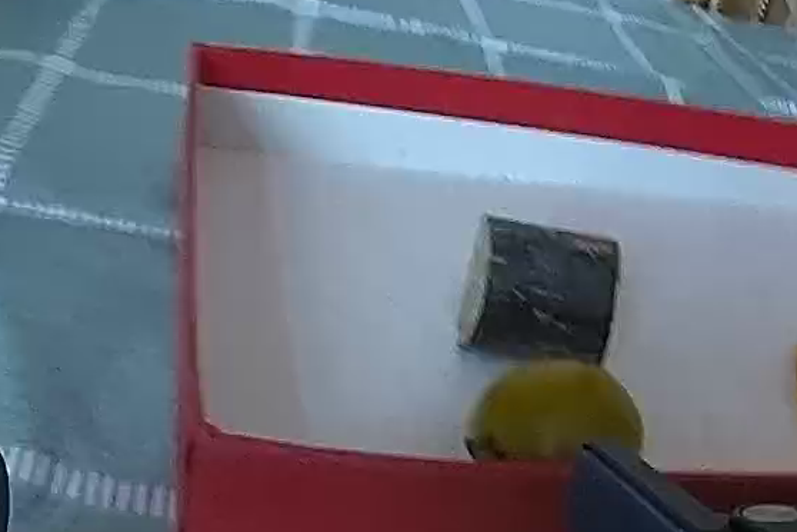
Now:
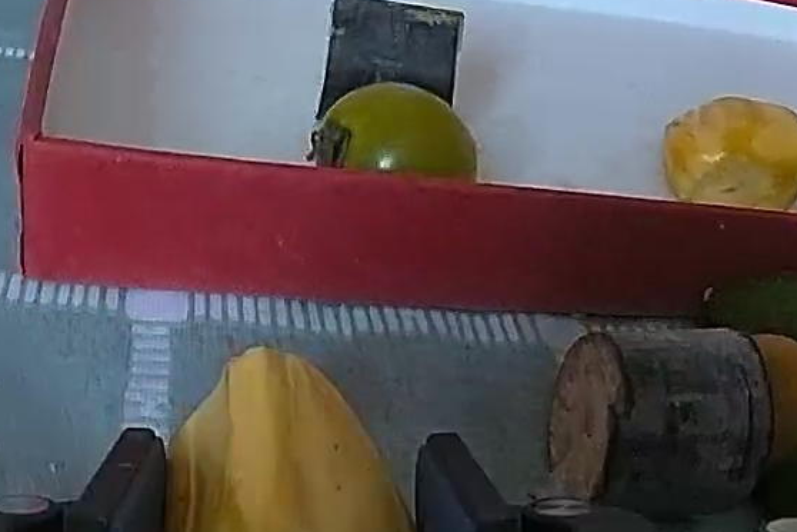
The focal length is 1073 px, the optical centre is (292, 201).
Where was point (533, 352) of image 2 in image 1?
out of view
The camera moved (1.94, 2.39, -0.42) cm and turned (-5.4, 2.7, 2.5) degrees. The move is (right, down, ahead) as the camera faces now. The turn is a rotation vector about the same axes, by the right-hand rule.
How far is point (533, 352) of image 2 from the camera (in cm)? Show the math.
Match in image 1: out of view, so can't triangulate
Depth by eye ≈ 22.5 cm
